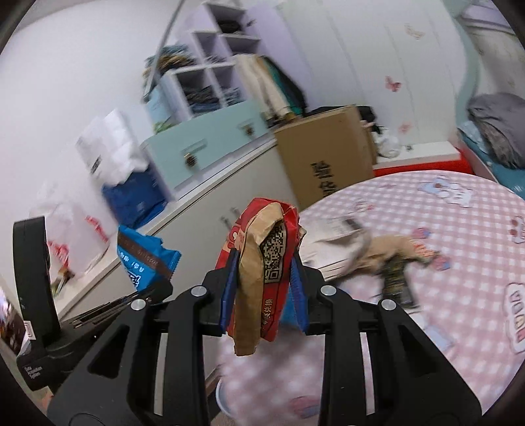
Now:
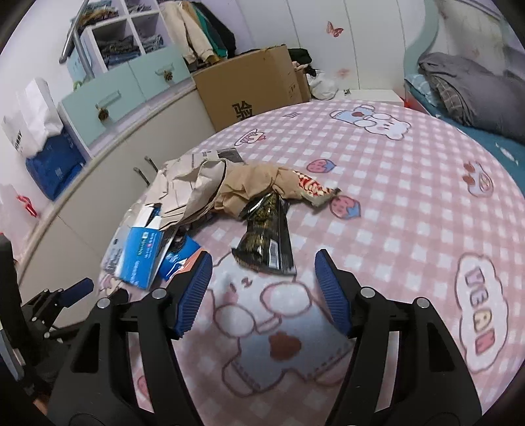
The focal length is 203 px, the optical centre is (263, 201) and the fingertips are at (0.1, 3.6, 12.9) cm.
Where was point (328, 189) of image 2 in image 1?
[431, 251]
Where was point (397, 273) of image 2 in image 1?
[473, 299]
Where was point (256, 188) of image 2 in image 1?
[389, 253]
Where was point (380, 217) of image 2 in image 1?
[461, 267]
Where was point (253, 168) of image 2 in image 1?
[388, 239]
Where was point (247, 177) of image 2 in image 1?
[384, 245]
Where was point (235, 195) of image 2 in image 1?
[376, 257]
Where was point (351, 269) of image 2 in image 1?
[448, 301]
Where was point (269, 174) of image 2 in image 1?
[396, 243]
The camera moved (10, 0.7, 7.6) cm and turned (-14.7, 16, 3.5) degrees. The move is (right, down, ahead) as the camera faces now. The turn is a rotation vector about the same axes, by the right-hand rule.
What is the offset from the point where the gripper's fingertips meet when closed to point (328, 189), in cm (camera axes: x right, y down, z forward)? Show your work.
Match in image 1: (431, 251)
Lens distortion: too large to triangulate
Depth by eye ≈ 17.0 cm
Right of the camera ≈ 5.6 cm
Down from the camera ≈ -1.0 cm
Offset = (right, down, depth) − fingertips = (5.6, -1.0, 17.0) − (0.1, 3.6, 12.9) = (5.5, -4.6, 4.1) cm
Between the fingers? no
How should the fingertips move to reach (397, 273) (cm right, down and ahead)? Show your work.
Match in image 1: (473, 299)
Lens distortion: too large to triangulate
Depth by eye ≈ 11.1 cm
Right of the camera ≈ 9.3 cm
Down from the camera ≈ 5.0 cm
Offset = (right, down, depth) − fingertips = (9.3, 5.0, 11.1) − (0.1, 3.6, 12.9) = (9.2, 1.4, -1.8) cm
Between the fingers? no
